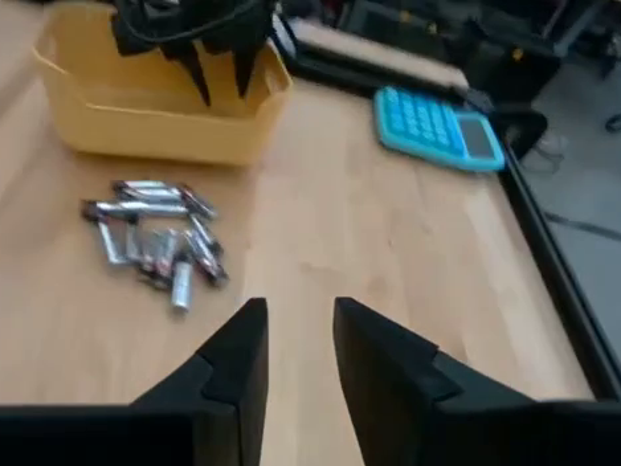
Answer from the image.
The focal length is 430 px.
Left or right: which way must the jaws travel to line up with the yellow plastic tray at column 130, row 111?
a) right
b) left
b) left
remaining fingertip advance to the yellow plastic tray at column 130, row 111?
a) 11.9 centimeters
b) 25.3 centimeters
b) 25.3 centimeters
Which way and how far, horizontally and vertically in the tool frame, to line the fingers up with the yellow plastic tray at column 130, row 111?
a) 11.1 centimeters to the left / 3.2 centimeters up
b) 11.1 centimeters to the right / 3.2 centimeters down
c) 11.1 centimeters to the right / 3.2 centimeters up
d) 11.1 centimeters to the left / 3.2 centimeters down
a) 11.1 centimeters to the left / 3.2 centimeters up
